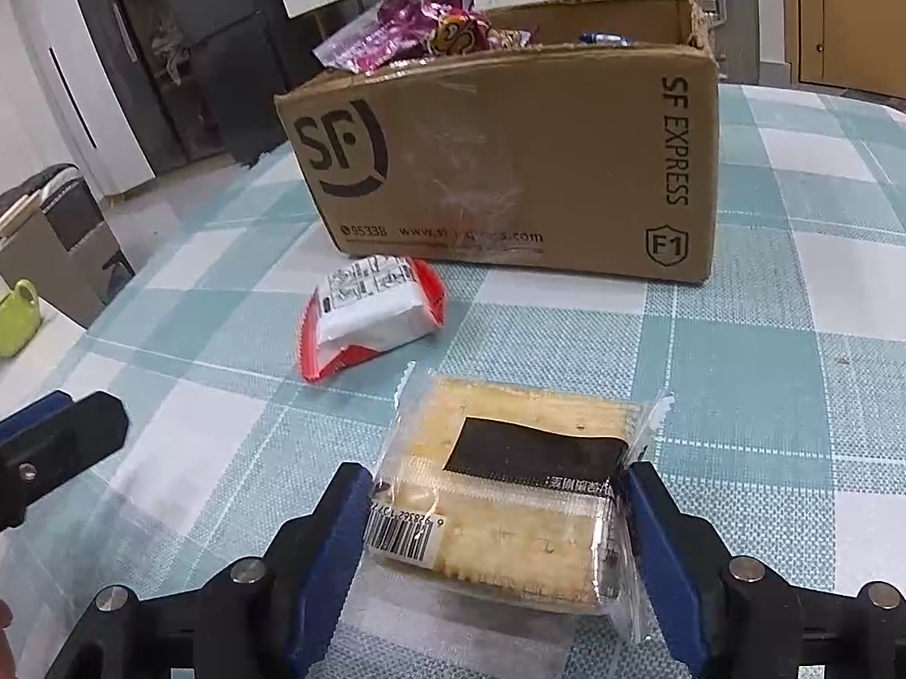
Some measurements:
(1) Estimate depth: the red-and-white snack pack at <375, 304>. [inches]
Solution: 8.6 inches or so.
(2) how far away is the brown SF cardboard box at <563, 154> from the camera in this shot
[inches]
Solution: Estimated at 7.8 inches.
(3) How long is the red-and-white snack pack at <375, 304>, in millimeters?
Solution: Maybe 74 millimeters.
